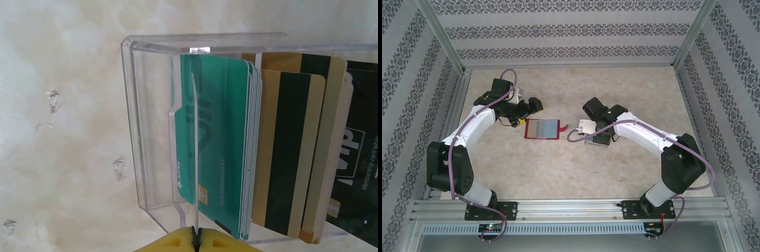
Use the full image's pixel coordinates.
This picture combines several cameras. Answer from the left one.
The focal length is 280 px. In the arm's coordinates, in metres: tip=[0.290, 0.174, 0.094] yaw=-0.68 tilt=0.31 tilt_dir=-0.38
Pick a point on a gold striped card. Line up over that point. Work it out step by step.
Gold striped card: at (289, 157)
Going straight down, the gripper lands at: (155, 150)
Offset right in the image ≈ 0.055 m
Offset up in the image ≈ 0.011 m (measured in the arm's xy plane; from this camera angle, the point appears below the landing spot)
Image right, in the arm's axes = (cos(yaw), sin(yaw)) = (cos(-0.68), sin(-0.68)) = (0.778, -0.629)
Image up, in the arm's axes = (-sin(yaw), cos(yaw)) = (0.629, 0.778)
Move = offset right × image right + offset up × image up = 0.055 × (0.778, -0.629) + 0.011 × (0.629, 0.778) = (0.050, -0.026) m
Target = tip + move = (0.290, 0.174) + (0.050, -0.026) = (0.340, 0.148) m
Length of the move = √(0.050² + (-0.026)²) = 0.056 m
Lined up to begin with (within 0.02 m)? 0.056 ≥ 0.02, so no
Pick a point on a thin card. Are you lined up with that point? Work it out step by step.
Thin card: at (196, 151)
Going straight down, the gripper lands at: (155, 150)
Offset right in the image ≈ 0.017 m
Offset up in the image ≈ 0.010 m
Image right, in the arm's axes = (cos(yaw), sin(yaw)) = (cos(-0.68), sin(-0.68)) = (0.778, -0.629)
Image up, in the arm's axes = (-sin(yaw), cos(yaw)) = (0.629, 0.778)
Move = offset right × image right + offset up × image up = 0.017 × (0.778, -0.629) + 0.010 × (0.629, 0.778) = (0.020, -0.003) m
Target = tip + move = (0.290, 0.174) + (0.020, -0.003) = (0.310, 0.171) m
Length of the move = √(0.020² + (-0.003)²) = 0.02022 m
Lined up (within 0.02 m)? 0.02022 ≥ 0.02, so no
